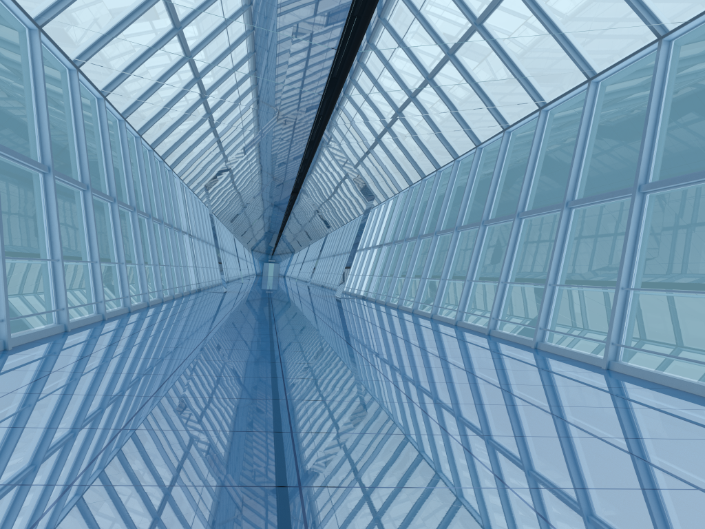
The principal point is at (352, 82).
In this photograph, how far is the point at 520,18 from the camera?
22.7 ft

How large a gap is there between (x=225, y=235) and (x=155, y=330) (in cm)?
3530

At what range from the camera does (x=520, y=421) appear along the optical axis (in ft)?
13.7

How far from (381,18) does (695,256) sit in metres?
41.5

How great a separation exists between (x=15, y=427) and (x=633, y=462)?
3572 mm

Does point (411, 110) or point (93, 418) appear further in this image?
point (411, 110)

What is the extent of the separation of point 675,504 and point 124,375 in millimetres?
4338

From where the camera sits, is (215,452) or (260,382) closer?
(215,452)

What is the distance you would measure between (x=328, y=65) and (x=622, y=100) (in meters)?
40.0

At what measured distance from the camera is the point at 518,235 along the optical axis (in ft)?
37.5

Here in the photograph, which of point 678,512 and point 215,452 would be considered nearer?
point 678,512

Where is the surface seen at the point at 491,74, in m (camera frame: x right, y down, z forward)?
(2.18, -0.13, 9.15)

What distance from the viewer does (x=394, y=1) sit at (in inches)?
232

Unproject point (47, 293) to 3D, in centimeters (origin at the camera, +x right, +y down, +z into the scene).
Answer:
(-1186, 821, 2269)

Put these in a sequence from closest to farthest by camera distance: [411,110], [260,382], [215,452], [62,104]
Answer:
[215,452] → [260,382] → [411,110] → [62,104]

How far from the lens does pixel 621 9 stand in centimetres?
715

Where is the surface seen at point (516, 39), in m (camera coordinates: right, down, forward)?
(2.15, -0.57, 7.65)

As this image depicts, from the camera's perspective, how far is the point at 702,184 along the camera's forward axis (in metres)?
41.5

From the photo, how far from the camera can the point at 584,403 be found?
16.1ft

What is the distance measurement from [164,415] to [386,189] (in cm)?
2009

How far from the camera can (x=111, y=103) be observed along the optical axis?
13569 mm

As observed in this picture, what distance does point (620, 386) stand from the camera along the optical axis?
589cm

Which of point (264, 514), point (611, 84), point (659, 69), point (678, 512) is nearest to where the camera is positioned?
point (264, 514)
